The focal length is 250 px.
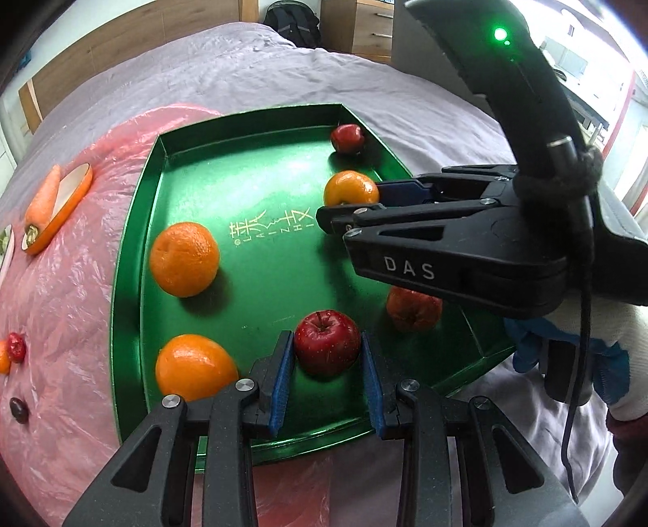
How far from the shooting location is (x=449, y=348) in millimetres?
137

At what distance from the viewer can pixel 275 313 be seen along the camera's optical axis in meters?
0.142

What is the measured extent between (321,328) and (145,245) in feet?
0.504

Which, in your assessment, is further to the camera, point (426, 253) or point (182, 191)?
point (182, 191)

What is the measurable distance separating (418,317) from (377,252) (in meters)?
0.057

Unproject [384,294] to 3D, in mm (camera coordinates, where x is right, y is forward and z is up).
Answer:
(37, 153, -13)

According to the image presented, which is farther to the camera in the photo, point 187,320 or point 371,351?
point 187,320

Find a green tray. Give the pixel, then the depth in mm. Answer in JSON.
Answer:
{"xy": [134, 226], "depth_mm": 143}

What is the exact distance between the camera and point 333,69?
16.31 inches

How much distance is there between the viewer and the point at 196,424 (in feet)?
0.193

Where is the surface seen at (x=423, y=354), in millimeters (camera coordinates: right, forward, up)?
(59, 134, -48)

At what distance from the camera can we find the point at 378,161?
21.0 cm

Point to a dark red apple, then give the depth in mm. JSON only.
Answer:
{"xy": [327, 341], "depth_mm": 103}

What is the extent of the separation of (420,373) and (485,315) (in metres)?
0.056

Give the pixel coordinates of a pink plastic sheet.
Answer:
[68,292]

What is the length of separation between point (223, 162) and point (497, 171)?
233 millimetres

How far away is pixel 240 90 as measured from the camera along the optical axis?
13.61 inches

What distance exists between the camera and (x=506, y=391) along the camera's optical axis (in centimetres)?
11.7

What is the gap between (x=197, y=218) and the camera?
0.177m

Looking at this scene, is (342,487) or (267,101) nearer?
(342,487)
